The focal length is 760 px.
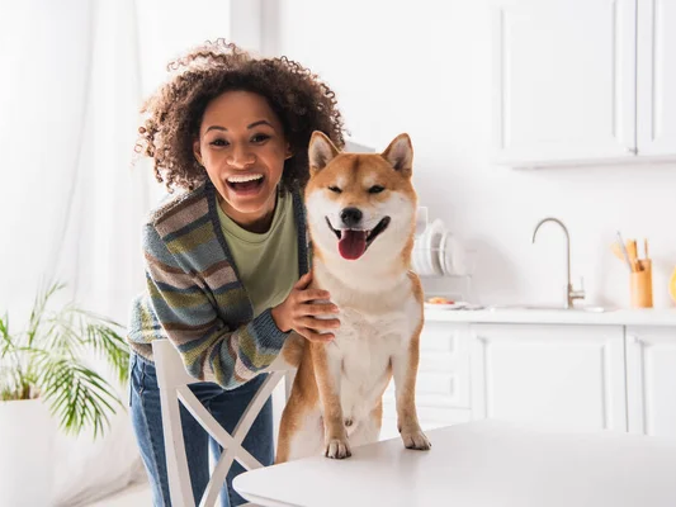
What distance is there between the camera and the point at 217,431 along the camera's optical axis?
4.62 ft

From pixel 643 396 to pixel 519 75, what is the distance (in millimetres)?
1413

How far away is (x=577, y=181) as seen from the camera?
3.48m

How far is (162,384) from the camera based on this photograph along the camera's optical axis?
4.36 ft

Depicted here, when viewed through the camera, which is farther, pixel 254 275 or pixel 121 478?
pixel 121 478

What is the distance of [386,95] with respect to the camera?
3.86 metres

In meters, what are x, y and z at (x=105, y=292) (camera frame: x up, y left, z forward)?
(-0.18, 1.06, 3.47)

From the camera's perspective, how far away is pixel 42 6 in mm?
3078

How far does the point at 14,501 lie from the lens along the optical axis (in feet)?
8.87

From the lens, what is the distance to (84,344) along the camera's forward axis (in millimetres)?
3150

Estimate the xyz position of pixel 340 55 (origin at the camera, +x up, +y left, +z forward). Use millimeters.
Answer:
(1037, -13, 3951)

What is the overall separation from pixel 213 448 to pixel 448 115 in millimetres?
2439

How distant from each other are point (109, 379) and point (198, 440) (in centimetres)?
201

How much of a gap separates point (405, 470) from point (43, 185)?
8.38 feet

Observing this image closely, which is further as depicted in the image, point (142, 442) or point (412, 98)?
point (412, 98)

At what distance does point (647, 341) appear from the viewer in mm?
2757

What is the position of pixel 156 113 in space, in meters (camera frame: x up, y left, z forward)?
(0.27, 0.34, 1.44)

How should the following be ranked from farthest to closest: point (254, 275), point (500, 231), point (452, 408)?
1. point (500, 231)
2. point (452, 408)
3. point (254, 275)

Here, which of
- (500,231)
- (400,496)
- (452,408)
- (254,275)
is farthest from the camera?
(500,231)

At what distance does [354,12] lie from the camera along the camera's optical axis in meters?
3.92

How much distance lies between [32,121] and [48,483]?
143cm

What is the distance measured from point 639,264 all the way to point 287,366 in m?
2.28
